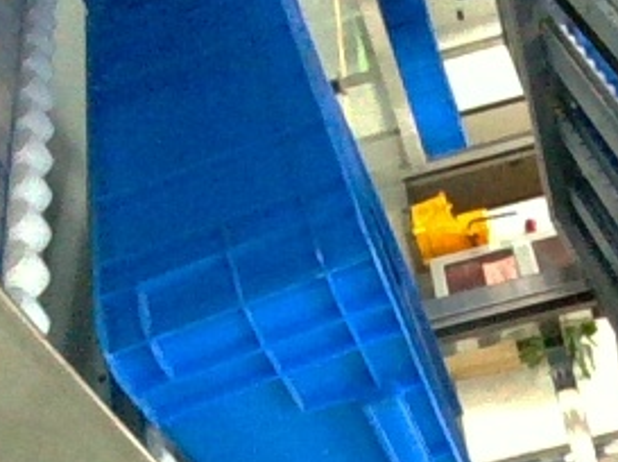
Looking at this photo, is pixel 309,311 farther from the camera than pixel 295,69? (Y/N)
N.

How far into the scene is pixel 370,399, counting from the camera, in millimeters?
555 millimeters.

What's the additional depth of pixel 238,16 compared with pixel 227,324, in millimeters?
237 millimeters.

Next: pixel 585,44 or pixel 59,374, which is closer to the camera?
Pixel 59,374.

